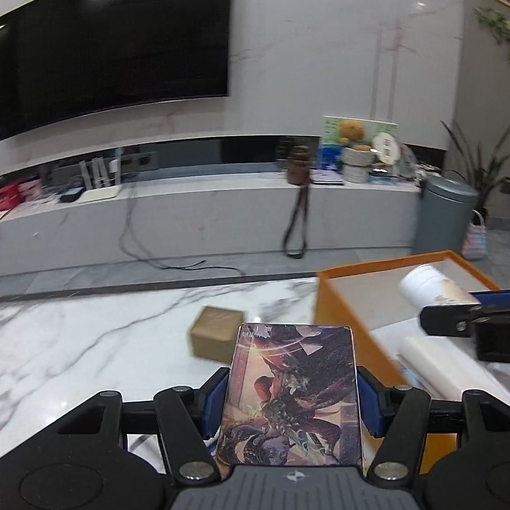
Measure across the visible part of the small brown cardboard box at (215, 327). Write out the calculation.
Real size ≈ 6.7 cm
Edge pixels: (208, 360), (221, 307)
Size in pixels = √((221 - 208)² + (360 - 307)²) = 55 px
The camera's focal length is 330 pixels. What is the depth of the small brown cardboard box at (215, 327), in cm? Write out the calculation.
Depth = focal length · real size / size in pixels = 330 · 6.7 / 55 = 40.2 cm
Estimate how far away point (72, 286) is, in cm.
118.8
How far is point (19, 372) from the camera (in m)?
0.335
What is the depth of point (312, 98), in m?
1.329
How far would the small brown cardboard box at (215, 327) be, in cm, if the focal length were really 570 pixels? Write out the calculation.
Depth = focal length · real size / size in pixels = 570 · 6.7 / 55 = 69.4 cm
